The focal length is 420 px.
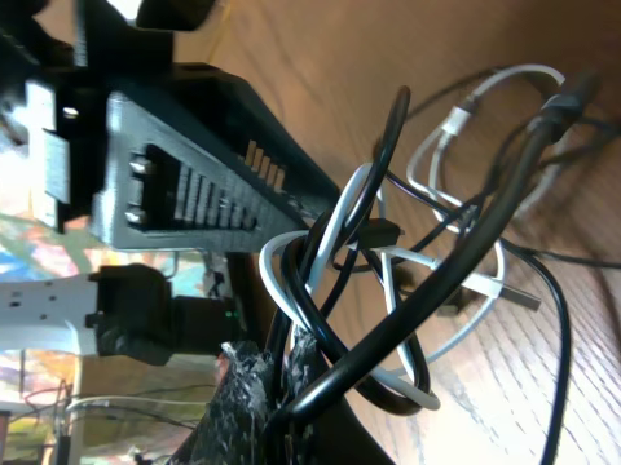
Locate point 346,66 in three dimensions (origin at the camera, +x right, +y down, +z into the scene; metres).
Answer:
(0.034, -0.164, 0.417)

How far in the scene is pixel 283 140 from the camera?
183 mm

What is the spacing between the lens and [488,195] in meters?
0.268

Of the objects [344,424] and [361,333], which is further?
[361,333]

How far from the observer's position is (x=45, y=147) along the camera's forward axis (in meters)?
0.140

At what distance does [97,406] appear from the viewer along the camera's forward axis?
4.463 ft

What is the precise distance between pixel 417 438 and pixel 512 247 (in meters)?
0.134

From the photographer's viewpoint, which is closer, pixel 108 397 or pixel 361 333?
pixel 361 333

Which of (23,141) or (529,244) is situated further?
(529,244)

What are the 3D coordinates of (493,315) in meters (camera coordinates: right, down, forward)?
(0.103, 0.048, 0.250)

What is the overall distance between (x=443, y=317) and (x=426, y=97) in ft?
0.534

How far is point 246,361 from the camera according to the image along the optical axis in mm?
86

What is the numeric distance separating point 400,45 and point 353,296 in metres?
0.213

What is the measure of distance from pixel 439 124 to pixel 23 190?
0.990 meters

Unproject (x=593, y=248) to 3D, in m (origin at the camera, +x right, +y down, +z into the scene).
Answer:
(0.136, 0.008, 0.217)

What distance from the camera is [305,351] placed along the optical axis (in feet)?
0.297

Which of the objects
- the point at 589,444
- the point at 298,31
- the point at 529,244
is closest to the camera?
the point at 589,444

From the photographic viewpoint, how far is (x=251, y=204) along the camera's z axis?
0.145 meters

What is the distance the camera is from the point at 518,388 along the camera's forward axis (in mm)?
233

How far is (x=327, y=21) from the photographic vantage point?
1.517ft

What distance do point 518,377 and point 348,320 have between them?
13.9 cm

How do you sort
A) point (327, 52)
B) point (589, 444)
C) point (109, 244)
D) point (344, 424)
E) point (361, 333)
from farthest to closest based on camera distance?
1. point (327, 52)
2. point (361, 333)
3. point (589, 444)
4. point (109, 244)
5. point (344, 424)

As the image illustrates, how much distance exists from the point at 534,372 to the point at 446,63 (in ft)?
0.701
